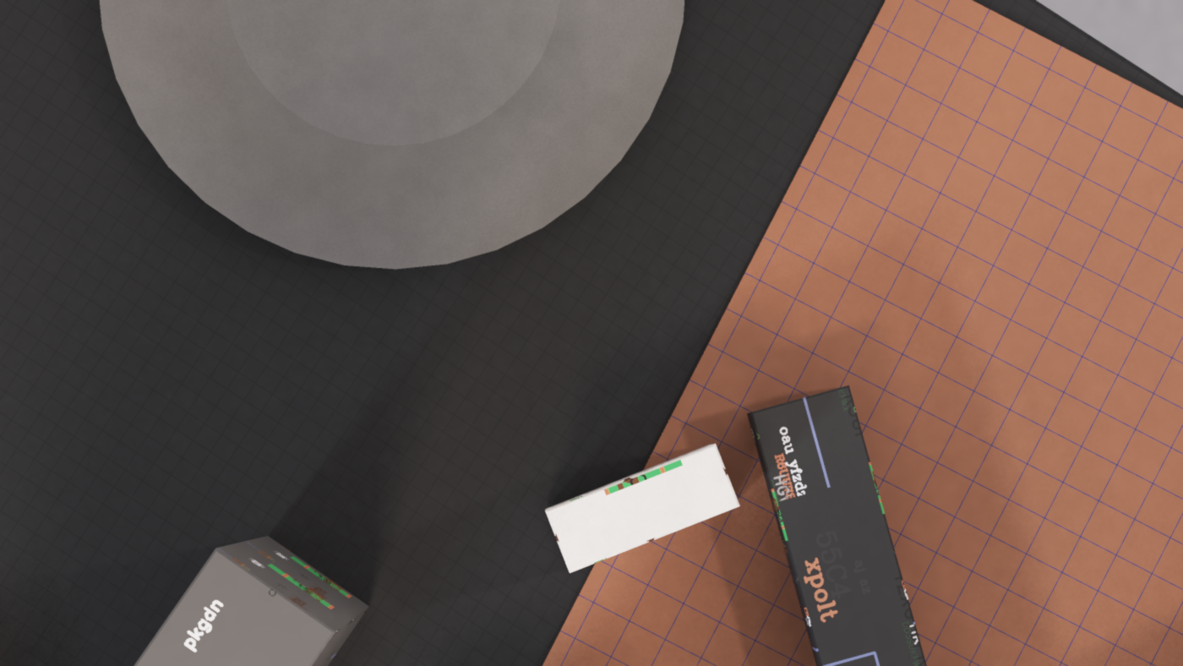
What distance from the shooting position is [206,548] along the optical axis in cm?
188.3

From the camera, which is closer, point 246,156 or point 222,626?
point 222,626

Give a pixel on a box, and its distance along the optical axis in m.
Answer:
[642, 507], 1.809 m

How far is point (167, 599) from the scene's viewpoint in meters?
1.882

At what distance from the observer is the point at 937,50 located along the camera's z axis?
6.199 ft

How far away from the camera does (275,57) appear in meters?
1.885

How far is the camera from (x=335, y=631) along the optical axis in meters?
1.592

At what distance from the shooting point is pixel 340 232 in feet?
6.148

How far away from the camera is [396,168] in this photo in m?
1.881

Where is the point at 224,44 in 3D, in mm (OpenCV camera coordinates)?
(-153, -121, 1883)

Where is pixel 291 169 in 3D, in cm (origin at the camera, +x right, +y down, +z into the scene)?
(-12.5, -6.8, 187.7)

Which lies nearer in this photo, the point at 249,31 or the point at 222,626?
the point at 222,626

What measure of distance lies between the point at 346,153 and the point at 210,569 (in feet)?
1.091

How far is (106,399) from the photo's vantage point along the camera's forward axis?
1884mm

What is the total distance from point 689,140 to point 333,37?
0.510 feet

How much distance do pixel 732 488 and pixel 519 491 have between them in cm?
11.4

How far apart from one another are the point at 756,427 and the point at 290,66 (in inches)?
9.76
